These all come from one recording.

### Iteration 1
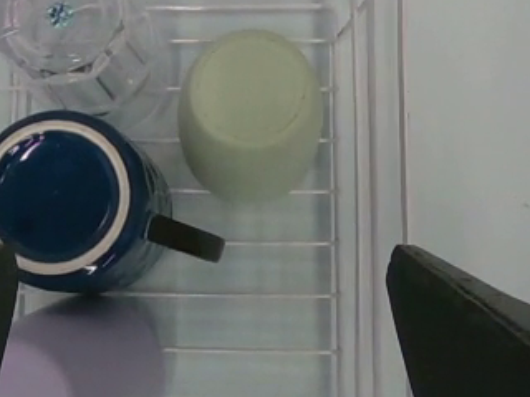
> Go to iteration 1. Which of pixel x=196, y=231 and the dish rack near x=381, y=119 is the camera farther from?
The dish rack near x=381, y=119.
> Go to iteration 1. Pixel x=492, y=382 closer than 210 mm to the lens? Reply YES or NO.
YES.

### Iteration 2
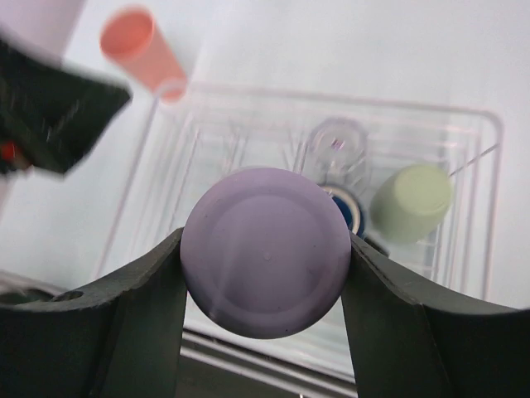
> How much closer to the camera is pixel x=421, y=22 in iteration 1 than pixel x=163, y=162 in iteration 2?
127 mm.

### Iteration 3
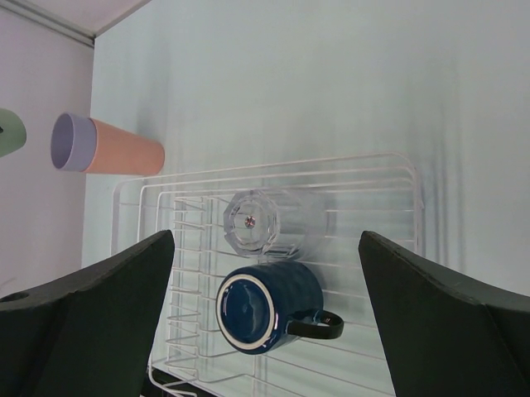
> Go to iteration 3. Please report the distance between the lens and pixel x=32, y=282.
719 mm.

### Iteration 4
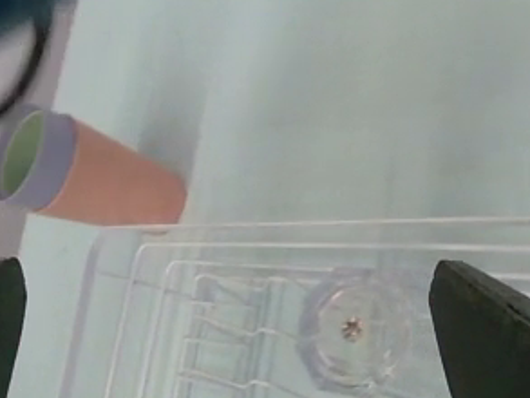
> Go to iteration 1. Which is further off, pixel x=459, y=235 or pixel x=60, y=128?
Pixel x=459, y=235.
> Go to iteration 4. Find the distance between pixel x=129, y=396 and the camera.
622 mm.
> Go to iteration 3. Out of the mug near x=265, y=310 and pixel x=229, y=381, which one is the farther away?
Pixel x=229, y=381.
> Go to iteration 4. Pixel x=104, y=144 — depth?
577 mm.
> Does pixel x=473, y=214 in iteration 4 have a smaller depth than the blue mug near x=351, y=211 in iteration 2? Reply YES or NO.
NO.
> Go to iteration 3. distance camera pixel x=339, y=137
381 mm.
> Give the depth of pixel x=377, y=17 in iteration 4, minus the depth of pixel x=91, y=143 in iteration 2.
340 mm.
